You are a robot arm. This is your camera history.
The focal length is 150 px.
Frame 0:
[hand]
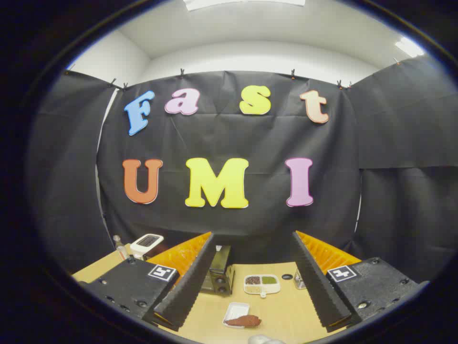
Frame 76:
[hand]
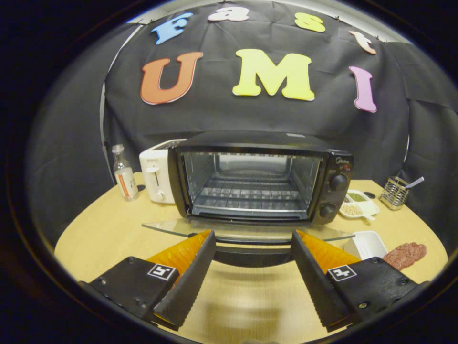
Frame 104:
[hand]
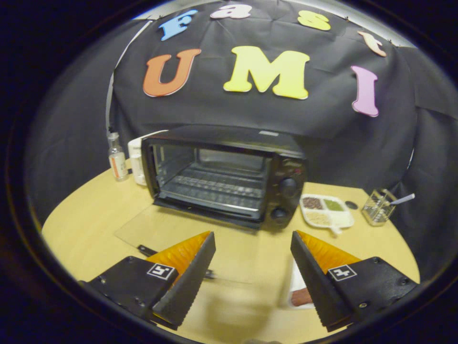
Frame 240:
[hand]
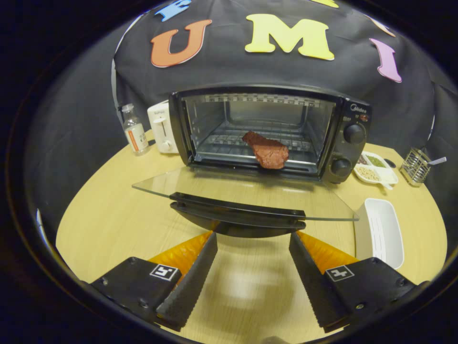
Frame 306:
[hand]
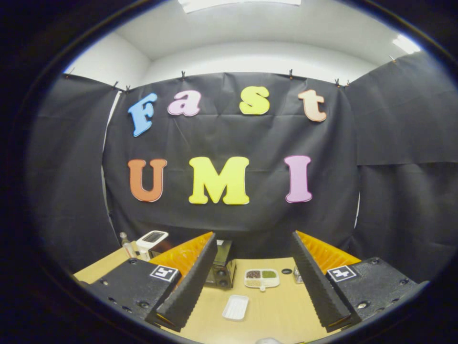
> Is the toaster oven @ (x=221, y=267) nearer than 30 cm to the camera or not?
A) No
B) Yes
A
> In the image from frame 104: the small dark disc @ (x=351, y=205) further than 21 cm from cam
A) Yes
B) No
A
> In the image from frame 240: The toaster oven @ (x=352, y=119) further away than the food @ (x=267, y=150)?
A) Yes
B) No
B
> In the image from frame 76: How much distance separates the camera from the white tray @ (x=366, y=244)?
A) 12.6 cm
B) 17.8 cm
B
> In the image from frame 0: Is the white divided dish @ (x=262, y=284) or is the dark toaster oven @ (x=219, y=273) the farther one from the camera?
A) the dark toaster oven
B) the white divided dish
B
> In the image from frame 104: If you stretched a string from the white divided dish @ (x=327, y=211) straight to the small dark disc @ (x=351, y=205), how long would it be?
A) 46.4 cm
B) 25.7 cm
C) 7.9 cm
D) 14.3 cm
D
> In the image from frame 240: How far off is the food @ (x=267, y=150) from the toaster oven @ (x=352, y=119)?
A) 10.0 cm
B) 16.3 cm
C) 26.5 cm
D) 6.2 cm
B
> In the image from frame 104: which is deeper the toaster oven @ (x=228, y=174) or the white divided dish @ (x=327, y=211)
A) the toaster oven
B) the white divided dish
A
